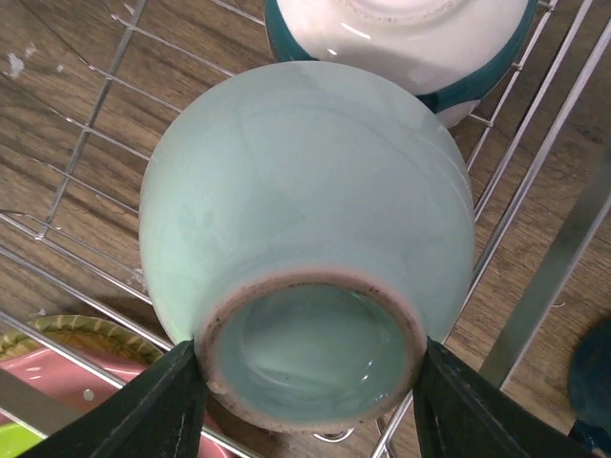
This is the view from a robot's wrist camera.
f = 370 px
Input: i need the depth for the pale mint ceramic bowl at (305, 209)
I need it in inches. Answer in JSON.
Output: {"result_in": 3}
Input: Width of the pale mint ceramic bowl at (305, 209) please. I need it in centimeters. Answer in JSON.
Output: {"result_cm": 9}
